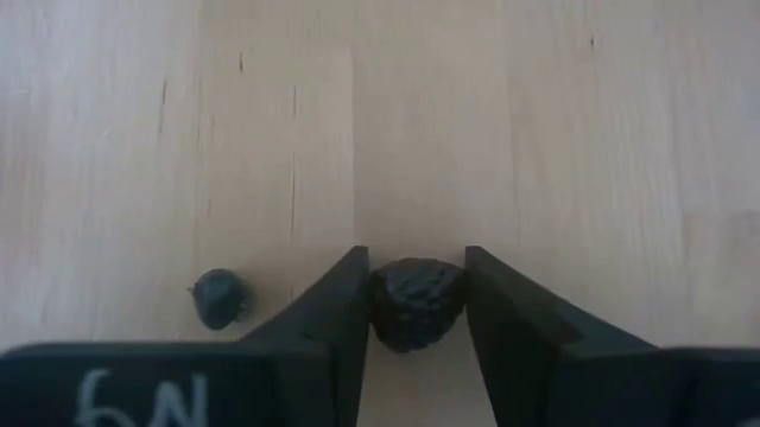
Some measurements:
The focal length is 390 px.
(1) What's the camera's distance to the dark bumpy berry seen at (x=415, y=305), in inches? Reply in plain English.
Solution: The depth of the dark bumpy berry seen at (x=415, y=305) is 3.5 in.
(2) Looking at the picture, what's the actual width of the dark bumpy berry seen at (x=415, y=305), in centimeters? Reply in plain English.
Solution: Side to side, the width of the dark bumpy berry seen at (x=415, y=305) is about 2.2 cm.
